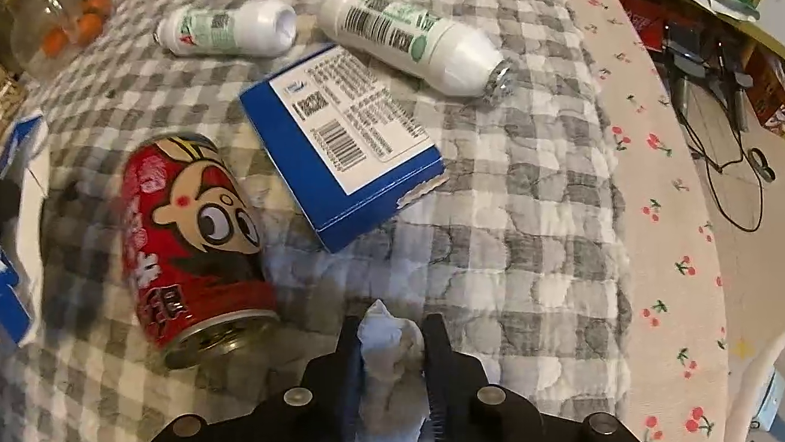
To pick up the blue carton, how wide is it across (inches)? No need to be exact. 2 in
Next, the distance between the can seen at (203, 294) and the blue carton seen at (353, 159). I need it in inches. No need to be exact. 3 in
